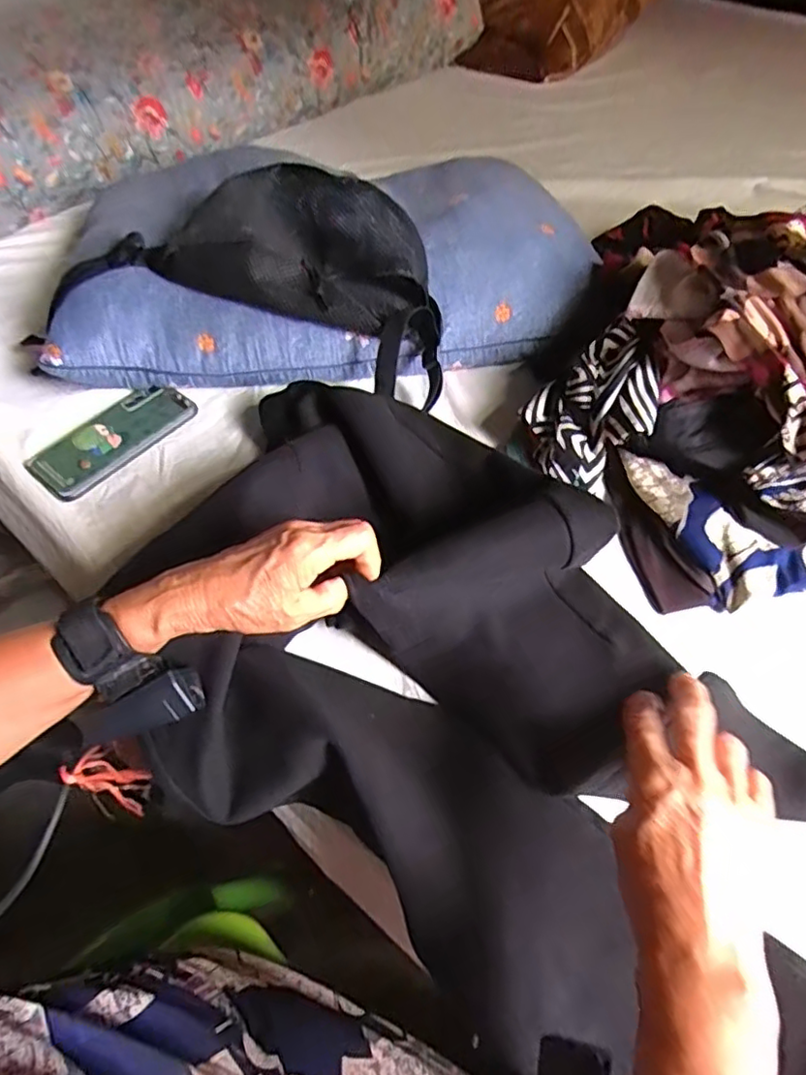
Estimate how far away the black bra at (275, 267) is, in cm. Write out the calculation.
Opposite edges: (57, 288), (442, 368)
Real span ≈ 41.6 cm
Apparent span = √((442 - 57)² + (368 - 288)²) = 393 px
Focal length ≈ 610 px
Distance = focal length × real span / apparent span = 610 × 41.6 / 393 = 64.6 cm
